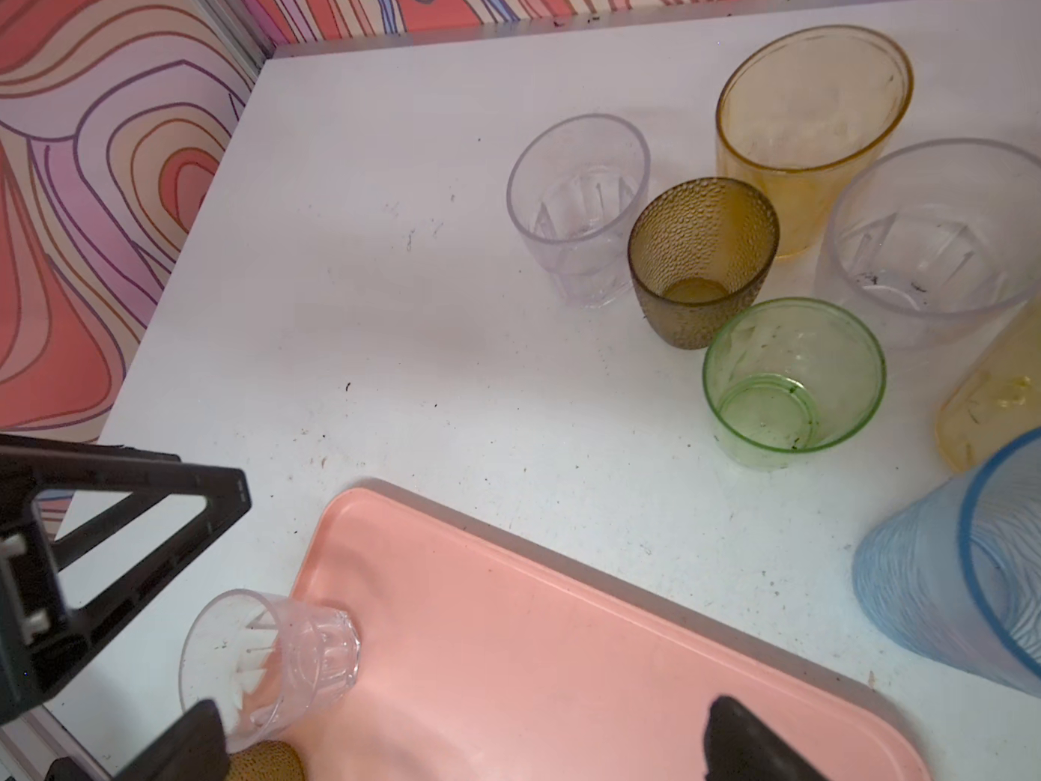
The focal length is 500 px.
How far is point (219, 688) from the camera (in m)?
0.332
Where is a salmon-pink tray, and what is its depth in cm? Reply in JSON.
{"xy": [517, 719], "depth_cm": 31.2}
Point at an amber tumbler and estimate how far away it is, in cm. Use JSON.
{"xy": [707, 230], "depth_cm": 30.5}
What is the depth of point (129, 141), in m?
0.565
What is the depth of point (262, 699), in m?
0.354
